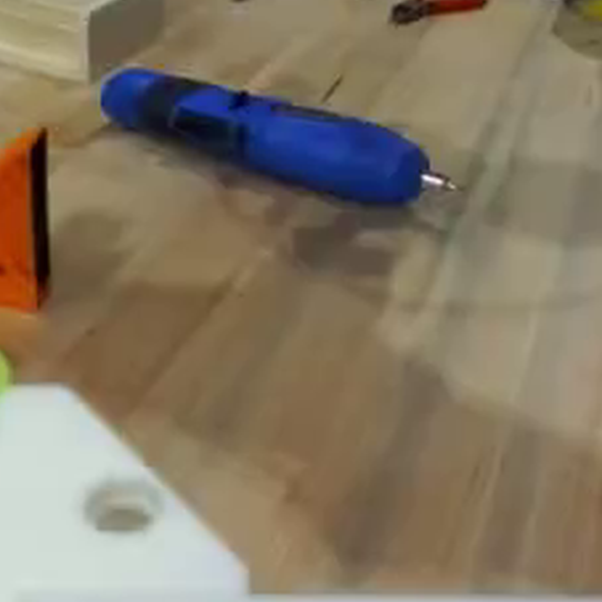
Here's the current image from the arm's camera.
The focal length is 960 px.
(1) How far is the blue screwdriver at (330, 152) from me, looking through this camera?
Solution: Approximately 0.540 metres.
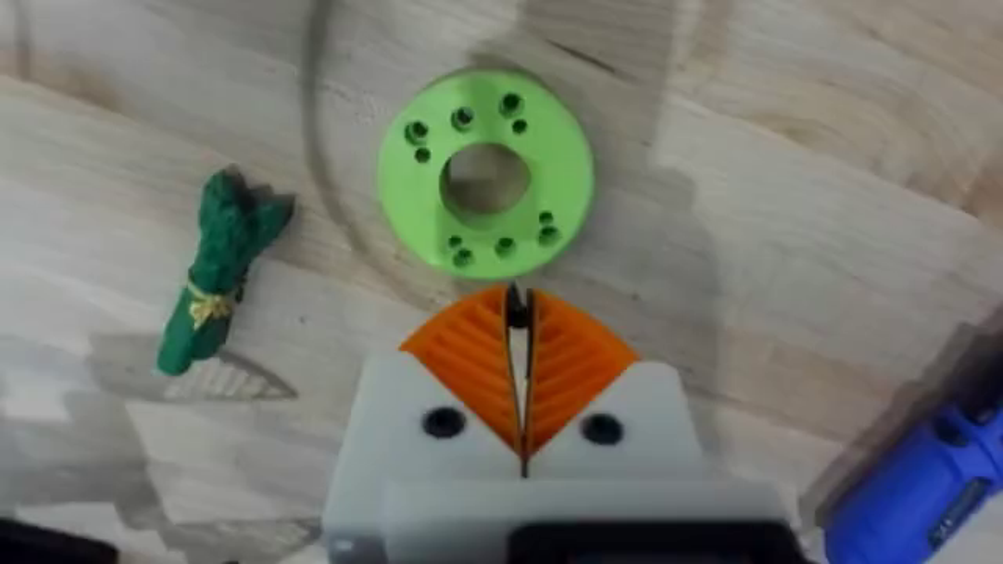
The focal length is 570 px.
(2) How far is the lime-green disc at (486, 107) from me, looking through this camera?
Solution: Approximately 0.218 metres.
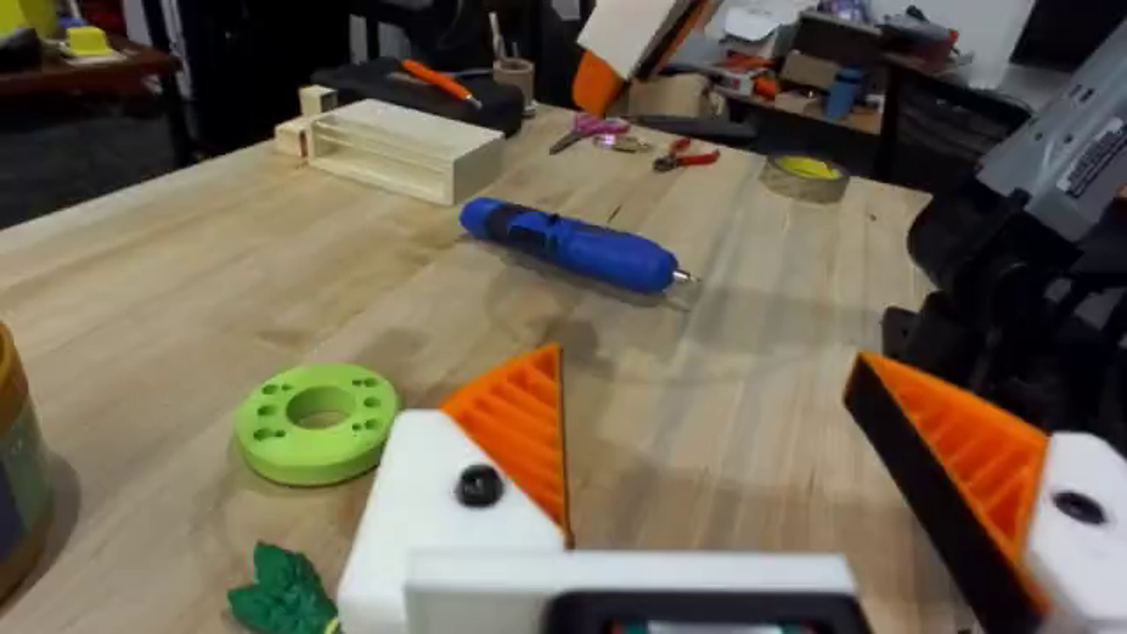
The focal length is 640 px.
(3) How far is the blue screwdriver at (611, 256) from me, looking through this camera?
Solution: Approximately 0.540 metres.
